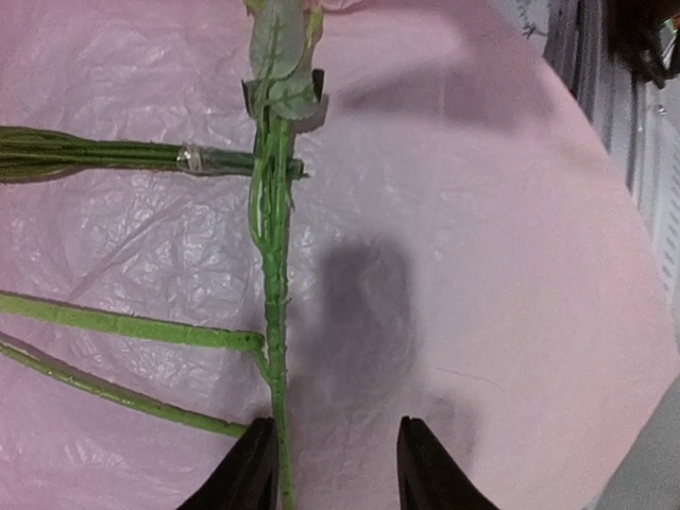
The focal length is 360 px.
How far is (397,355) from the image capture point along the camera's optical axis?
0.144 meters

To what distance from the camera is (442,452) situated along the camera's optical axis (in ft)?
0.235

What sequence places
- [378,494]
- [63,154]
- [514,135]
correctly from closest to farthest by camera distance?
[63,154]
[378,494]
[514,135]

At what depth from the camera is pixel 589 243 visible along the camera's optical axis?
162 mm

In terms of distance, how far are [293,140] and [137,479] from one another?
16.2cm

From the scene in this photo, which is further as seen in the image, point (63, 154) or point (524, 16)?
point (524, 16)

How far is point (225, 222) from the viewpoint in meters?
0.135

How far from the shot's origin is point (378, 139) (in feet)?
0.487

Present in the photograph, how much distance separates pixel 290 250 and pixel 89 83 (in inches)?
4.77

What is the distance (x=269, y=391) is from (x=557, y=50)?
0.254 meters

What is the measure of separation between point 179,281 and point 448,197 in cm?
11.7

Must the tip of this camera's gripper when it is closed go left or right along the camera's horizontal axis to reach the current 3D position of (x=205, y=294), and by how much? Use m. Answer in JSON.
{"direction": "left", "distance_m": 0.051}

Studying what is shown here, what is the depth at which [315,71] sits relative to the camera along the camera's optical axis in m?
0.132

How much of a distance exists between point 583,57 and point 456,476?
26.1 cm

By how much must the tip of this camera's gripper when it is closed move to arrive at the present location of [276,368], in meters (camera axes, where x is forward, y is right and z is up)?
(0.041, -0.024, 0.006)

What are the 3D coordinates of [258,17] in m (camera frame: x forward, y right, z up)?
(0.120, -0.031, 0.092)

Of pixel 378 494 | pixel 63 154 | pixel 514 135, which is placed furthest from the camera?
pixel 514 135

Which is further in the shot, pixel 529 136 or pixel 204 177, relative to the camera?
pixel 529 136

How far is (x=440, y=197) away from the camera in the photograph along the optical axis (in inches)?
5.96

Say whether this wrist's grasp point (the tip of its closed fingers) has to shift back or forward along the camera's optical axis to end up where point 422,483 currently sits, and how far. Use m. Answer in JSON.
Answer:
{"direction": "back", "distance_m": 0.028}

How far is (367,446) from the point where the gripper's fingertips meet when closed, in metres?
0.057

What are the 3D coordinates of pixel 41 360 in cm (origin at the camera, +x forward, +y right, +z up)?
(11.5, -12.7, -4.8)

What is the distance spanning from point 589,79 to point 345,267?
8.24 inches

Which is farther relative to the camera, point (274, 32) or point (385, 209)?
point (385, 209)

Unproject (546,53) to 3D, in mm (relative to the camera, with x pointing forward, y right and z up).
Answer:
(176, 130, 122)

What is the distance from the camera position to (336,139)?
0.145 meters

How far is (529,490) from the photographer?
149 mm
